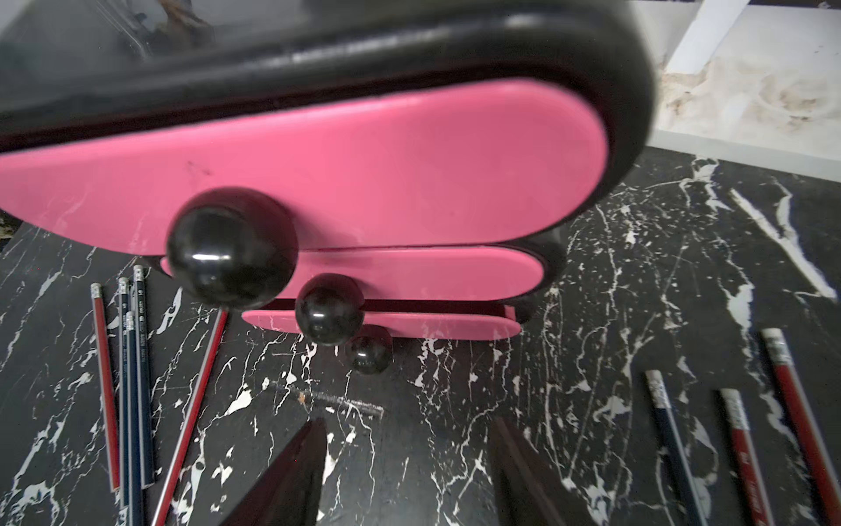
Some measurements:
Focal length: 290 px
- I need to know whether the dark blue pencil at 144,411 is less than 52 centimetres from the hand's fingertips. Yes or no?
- yes
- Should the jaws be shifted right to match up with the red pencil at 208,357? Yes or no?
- no
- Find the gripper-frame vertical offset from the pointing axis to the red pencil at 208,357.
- Move 7.8 centimetres down.
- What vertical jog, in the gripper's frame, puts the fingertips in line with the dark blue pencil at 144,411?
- It's 10.8 centimetres down in the gripper's frame.
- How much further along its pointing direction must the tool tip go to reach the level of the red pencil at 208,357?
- Looks like 11.7 centimetres.
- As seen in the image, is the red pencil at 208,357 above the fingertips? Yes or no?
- Yes.
